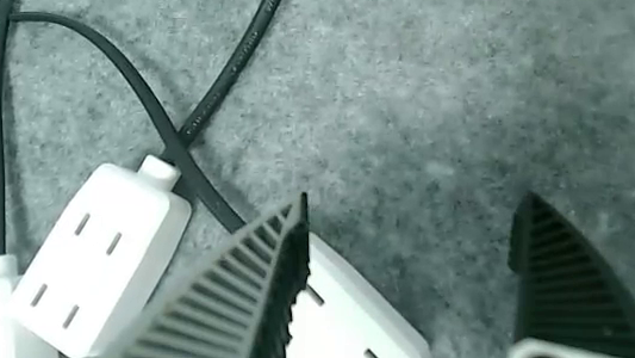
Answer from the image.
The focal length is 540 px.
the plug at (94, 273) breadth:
3.3 centimetres
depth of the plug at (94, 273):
14.9 centimetres
